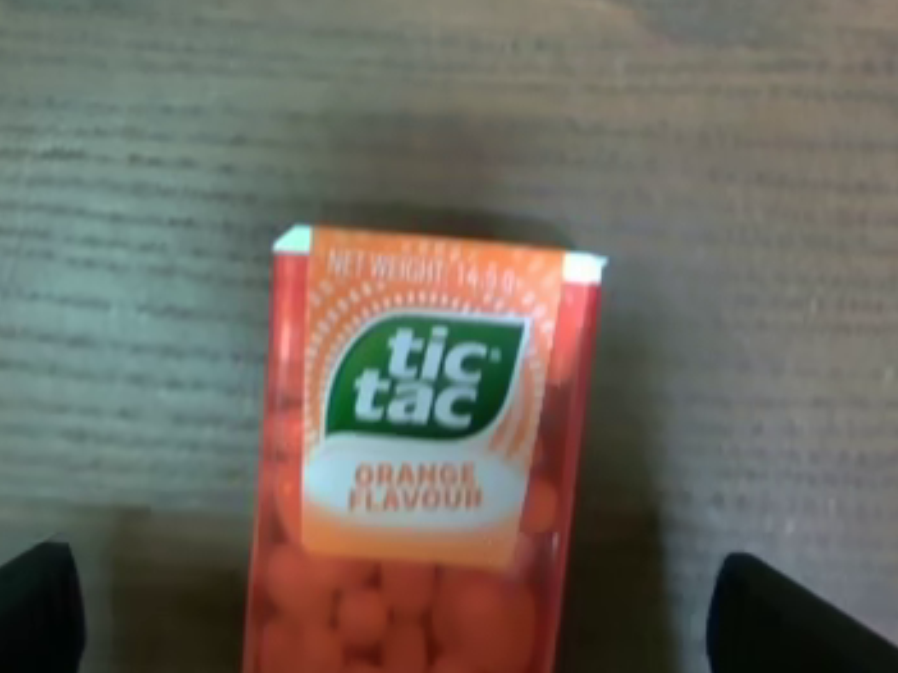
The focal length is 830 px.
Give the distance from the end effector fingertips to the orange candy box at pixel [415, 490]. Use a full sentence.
The straight-line distance between the gripper tips and the orange candy box at pixel [415, 490] is 17 mm.
